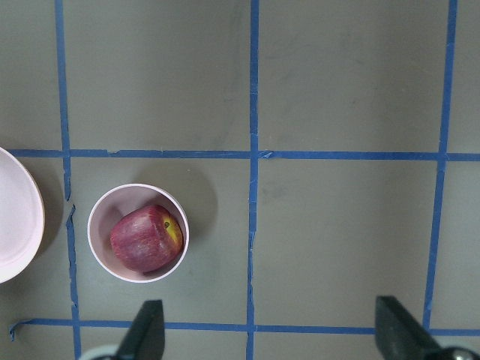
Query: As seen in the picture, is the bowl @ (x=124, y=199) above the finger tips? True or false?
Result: True.
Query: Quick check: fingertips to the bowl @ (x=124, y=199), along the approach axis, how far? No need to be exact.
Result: About 28 centimeters along the axis.
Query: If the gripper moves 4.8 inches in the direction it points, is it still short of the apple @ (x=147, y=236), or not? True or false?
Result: True
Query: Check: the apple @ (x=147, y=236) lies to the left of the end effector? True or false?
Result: True
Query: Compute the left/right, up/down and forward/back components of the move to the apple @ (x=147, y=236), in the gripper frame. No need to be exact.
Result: Move 12 centimeters left, 3 centimeters down and 23 centimeters forward.
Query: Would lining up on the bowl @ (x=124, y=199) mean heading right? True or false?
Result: False
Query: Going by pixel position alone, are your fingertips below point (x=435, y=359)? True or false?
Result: False.
